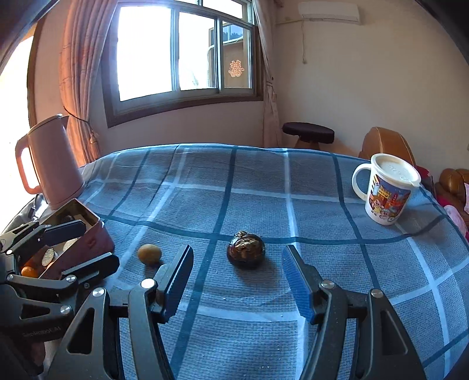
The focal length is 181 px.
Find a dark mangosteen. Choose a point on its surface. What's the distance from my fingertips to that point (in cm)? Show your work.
Where the fingertips would meet: at (238, 250), depth ≈ 12.9 cm
Dark mangosteen: at (246, 252), depth ≈ 18.4 cm
Forward = object depth − fingertip depth = 18.4 − 12.9 = 5.5 cm
Right of the fingertips ≈ 0.9 cm
Down from the fingertips ≈ 1.8 cm
Total distance = √(forward² + right² + down²) = √(5.5² + 0.9² + 1.8²) = 5.9 cm
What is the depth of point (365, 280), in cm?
15.7
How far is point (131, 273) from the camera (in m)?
0.176
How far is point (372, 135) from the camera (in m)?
1.031
